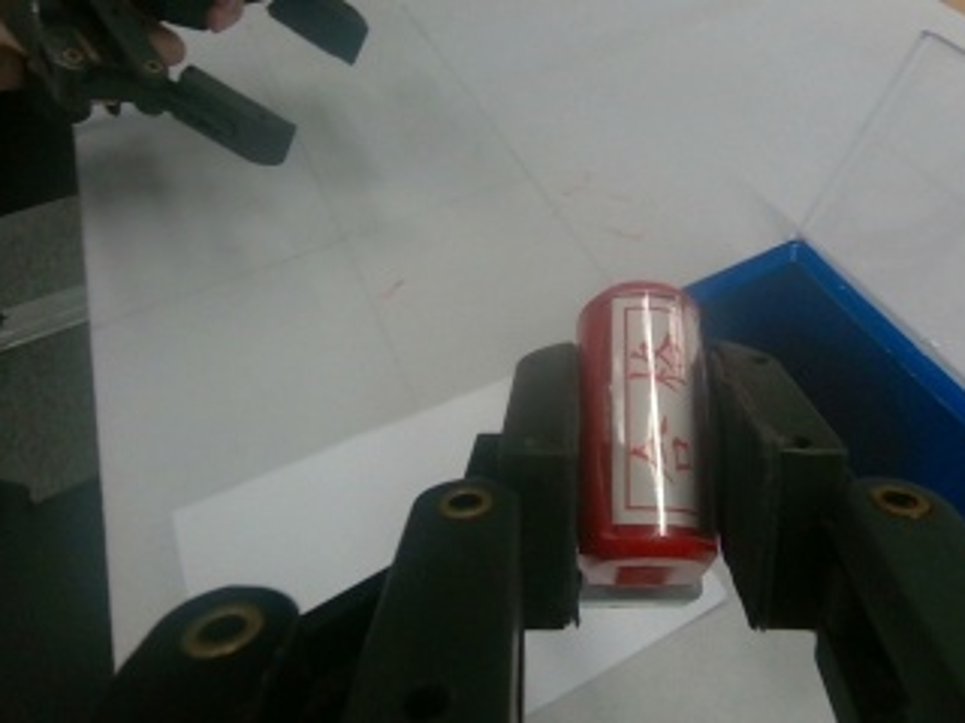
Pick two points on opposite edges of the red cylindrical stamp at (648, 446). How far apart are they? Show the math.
Real span ≈ 4.3 cm
Endpoints: (648, 284), (648, 585)
Span in pixels = 585 − 284 = 301 px
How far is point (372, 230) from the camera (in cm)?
29.6
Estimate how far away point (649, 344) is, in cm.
9.4
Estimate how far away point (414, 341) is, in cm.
25.8
